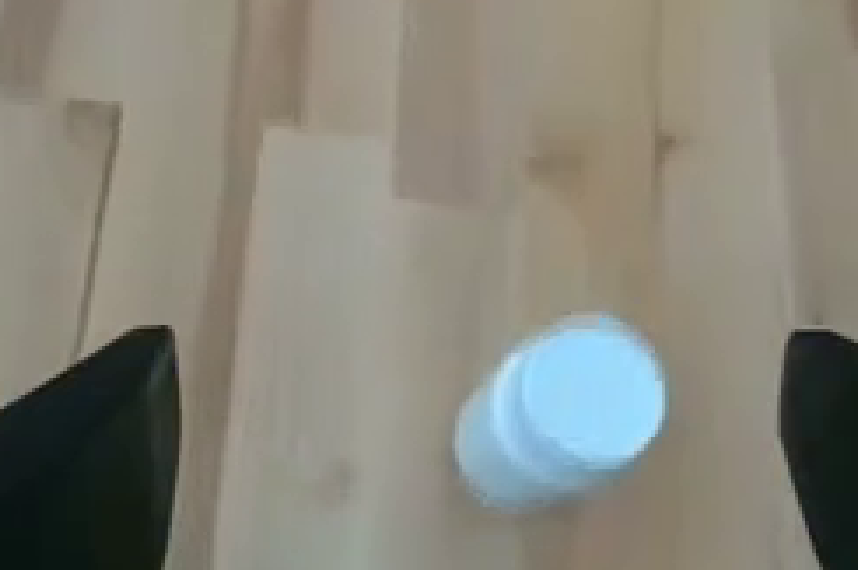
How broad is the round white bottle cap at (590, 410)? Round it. About 4 cm.
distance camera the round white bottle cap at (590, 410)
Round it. About 27 cm.
